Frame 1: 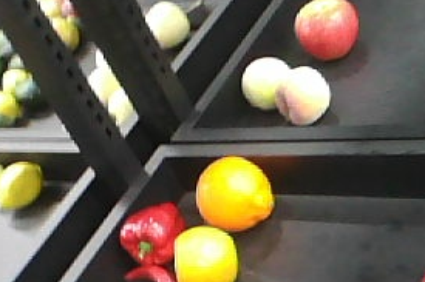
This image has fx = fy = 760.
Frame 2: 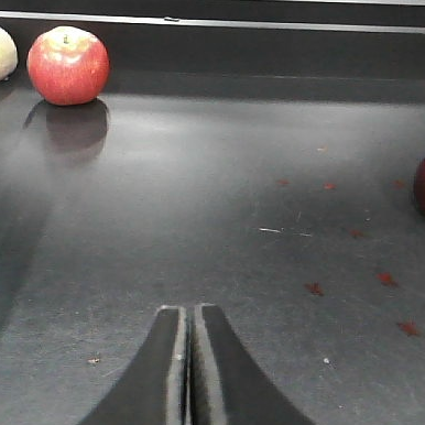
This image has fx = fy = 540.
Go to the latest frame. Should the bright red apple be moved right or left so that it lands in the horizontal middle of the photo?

right

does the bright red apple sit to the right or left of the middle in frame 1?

right

